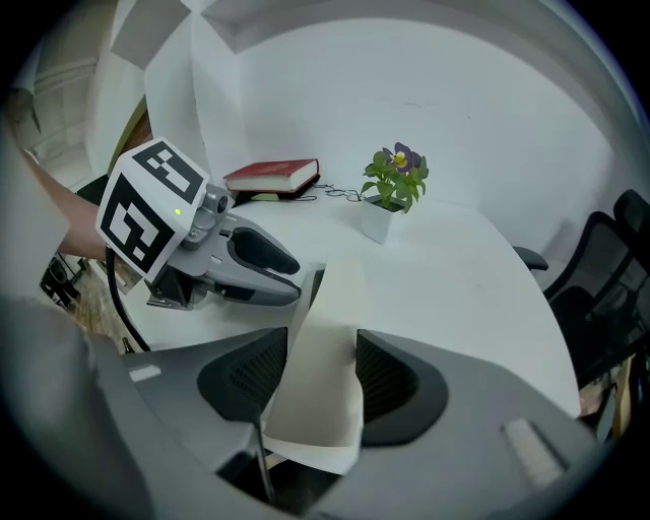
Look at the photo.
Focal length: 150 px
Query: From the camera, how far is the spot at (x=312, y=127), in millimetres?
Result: 387 mm
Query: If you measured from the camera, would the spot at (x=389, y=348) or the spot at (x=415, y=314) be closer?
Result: the spot at (x=389, y=348)
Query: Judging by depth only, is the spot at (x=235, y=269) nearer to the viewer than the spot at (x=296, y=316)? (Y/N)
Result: Y
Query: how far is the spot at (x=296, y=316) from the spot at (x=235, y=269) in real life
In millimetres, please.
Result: 72 mm
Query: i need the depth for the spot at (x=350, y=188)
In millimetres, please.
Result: 485 mm
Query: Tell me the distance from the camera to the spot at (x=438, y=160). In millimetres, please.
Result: 343 mm
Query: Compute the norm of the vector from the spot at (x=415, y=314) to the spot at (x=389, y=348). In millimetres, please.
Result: 118 mm
